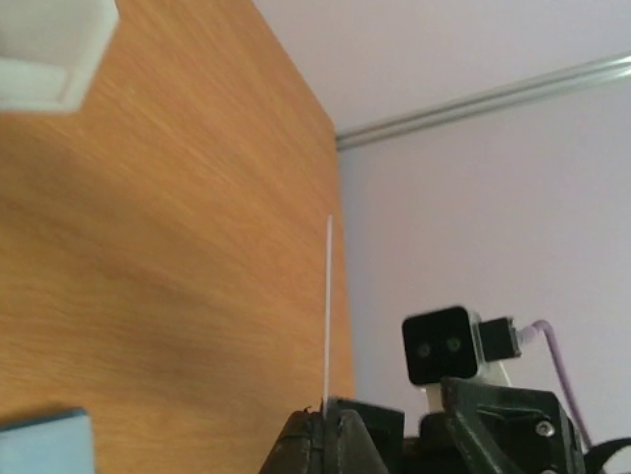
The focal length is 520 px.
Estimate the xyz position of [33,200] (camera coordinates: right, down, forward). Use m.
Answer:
(-0.169, -0.022, 0.310)

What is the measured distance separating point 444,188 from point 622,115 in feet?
0.986

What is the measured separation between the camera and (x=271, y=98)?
2.323 feet

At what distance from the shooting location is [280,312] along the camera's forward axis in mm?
599

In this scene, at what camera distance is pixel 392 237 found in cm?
90.9

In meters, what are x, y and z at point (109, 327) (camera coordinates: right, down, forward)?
(-0.138, 0.061, 0.344)

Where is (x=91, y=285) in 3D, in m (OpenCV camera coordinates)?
(-0.147, 0.032, 0.337)

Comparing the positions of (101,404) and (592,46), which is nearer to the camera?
(101,404)

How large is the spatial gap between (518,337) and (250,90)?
1.570ft

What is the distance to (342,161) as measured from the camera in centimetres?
101.5

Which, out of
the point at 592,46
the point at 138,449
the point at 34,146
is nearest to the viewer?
the point at 34,146

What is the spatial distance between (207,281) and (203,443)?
0.455 ft

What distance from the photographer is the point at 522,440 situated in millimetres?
205

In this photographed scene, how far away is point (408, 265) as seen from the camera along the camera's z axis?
2.877 feet

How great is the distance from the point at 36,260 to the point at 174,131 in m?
0.204

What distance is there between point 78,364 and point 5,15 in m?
0.210

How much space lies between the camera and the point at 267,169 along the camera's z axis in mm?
648

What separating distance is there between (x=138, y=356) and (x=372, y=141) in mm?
728

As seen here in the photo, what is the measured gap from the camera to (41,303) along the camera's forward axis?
299 mm

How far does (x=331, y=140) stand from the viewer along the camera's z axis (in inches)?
37.32

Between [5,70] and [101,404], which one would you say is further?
[101,404]

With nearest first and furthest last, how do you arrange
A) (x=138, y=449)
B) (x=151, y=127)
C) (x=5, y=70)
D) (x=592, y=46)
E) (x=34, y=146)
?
(x=5, y=70)
(x=34, y=146)
(x=138, y=449)
(x=151, y=127)
(x=592, y=46)

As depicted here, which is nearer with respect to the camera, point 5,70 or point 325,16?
point 5,70
